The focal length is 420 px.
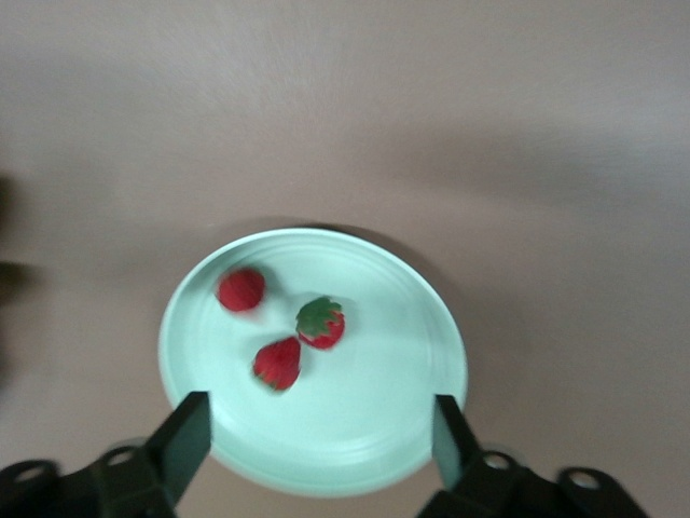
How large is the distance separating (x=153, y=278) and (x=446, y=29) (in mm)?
239

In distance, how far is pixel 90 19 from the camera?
9.20 inches

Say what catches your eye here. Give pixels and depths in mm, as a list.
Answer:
- pale mint-green plate (394, 283): 261 mm
- green cap (321, 323): 254 mm

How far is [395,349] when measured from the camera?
28.1 cm

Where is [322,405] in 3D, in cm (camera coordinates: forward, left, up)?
(30.2, 1.8, -10.2)

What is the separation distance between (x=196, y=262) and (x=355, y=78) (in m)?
0.155

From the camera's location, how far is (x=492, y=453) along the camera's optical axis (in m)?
0.111

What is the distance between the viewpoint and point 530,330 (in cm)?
27.3

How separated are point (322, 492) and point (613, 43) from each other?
0.333 meters

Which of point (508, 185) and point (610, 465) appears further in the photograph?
point (610, 465)

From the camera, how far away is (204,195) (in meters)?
0.263

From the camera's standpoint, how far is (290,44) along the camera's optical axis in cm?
22.9

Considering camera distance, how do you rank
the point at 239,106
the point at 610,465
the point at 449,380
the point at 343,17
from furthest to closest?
the point at 610,465, the point at 449,380, the point at 239,106, the point at 343,17

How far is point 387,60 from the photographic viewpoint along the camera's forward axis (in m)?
0.227

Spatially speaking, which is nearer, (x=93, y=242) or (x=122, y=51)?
(x=122, y=51)

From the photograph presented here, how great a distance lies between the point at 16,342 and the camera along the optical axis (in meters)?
0.316

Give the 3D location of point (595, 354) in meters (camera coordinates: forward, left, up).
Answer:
(0.275, -0.164, -0.060)

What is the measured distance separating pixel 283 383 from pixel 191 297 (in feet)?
0.265
